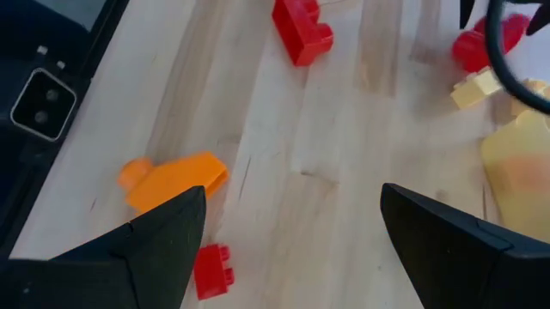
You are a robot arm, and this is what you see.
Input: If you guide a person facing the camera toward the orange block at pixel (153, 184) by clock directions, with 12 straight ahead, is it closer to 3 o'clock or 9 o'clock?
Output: 3 o'clock
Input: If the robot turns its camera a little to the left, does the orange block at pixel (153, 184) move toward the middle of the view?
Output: yes
